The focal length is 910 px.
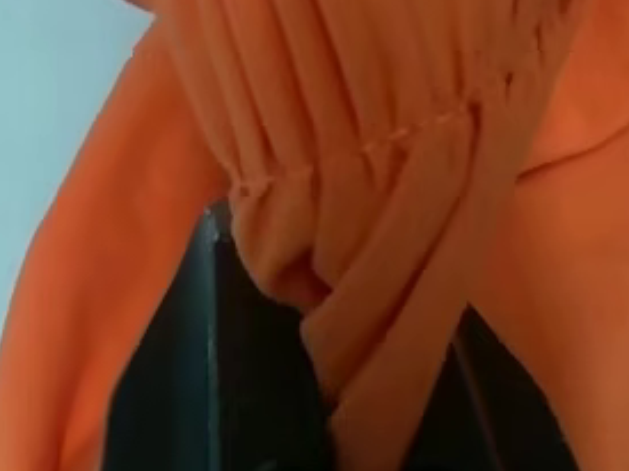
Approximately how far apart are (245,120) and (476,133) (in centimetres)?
1.6

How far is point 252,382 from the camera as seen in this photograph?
0.206 ft

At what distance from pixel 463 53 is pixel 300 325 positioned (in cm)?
2.3

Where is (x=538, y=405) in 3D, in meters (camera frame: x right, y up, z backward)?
(0.016, -0.012, -0.068)

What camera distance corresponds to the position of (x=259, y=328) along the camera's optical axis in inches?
2.59

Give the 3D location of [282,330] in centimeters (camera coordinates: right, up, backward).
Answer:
(-0.2, -0.7, -6.6)

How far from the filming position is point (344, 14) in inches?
2.41

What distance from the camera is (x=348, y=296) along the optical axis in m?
0.07

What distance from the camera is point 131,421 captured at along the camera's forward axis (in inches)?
2.46

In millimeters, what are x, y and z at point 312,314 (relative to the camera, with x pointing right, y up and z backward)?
(0, -5, -65)

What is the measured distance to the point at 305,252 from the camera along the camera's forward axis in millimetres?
66

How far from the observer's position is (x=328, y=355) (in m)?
0.07

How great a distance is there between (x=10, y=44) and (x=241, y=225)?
0.18m

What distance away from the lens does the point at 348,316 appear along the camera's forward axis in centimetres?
6.5

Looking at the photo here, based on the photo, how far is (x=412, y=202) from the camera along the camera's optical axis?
64 millimetres
